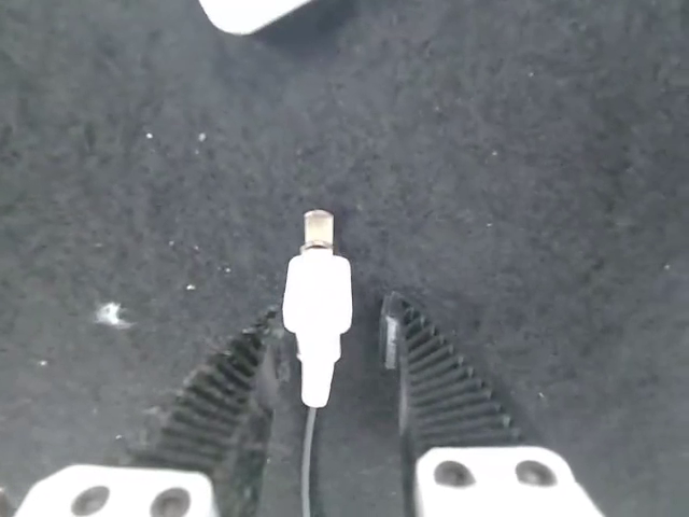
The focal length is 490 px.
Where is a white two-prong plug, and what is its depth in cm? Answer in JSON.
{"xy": [318, 296], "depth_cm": 11.0}
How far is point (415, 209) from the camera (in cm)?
11.6
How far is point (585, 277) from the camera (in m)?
0.126
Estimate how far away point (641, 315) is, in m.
0.132
